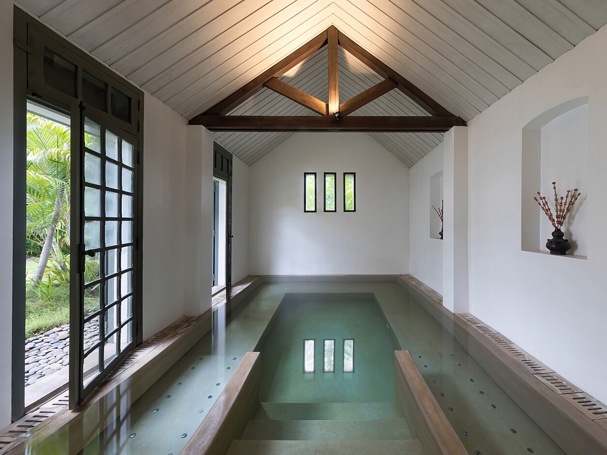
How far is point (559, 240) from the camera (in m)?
2.779
